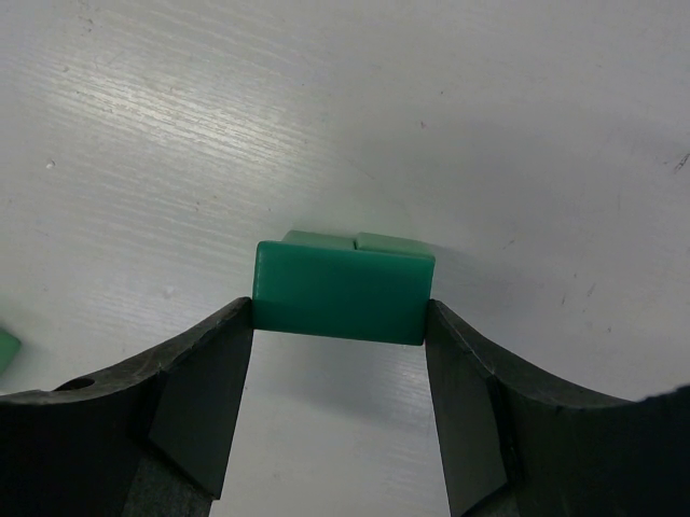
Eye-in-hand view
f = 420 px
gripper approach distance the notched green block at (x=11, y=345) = 0.9 cm
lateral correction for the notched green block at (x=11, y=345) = left
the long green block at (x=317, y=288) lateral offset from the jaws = left 0.6 cm
